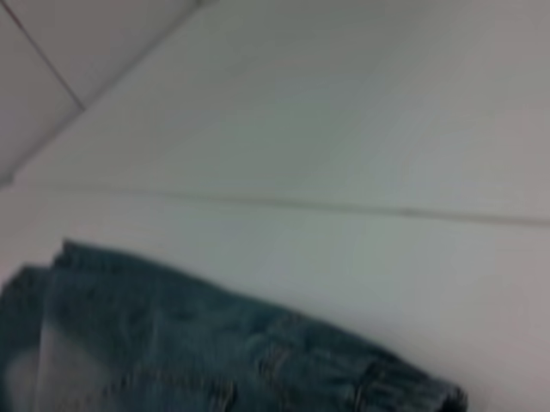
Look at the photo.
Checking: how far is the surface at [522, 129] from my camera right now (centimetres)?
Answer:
44.3 cm.
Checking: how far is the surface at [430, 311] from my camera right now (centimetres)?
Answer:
35.1 cm.
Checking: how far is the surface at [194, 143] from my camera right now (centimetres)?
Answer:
67.0 cm.
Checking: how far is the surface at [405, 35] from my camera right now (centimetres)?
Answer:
64.6 cm.
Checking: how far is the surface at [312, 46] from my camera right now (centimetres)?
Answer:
73.4 cm.
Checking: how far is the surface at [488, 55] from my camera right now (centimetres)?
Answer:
54.3 cm.
